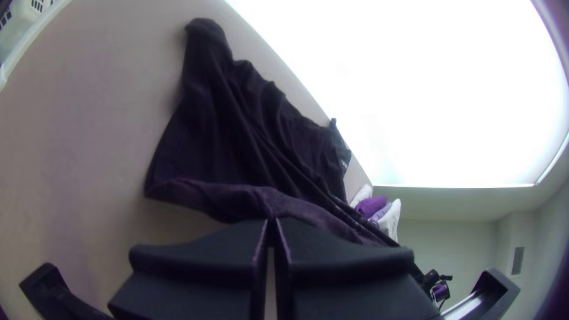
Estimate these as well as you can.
<question>depth from camera for the point at (131,144)
[inches]</question>
<answer>8.4</answer>
<question>How far would I have to move to get from the point at (149,42) to the point at (390,22) in a straight line (inches)?</question>
<answer>20.4</answer>
<question>does the point at (429,192) sit closer to the lens than the point at (239,171) does</question>
<answer>Nope</answer>
